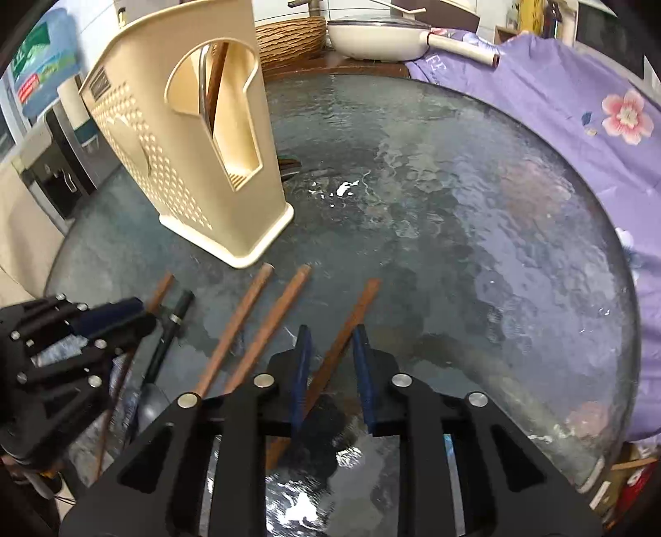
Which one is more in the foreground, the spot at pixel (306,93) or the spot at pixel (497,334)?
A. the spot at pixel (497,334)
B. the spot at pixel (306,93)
A.
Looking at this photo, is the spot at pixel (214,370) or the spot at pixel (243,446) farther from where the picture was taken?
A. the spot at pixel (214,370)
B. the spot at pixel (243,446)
A.
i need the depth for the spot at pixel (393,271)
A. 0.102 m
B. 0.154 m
B.
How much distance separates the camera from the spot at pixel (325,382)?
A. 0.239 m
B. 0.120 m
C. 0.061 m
B.
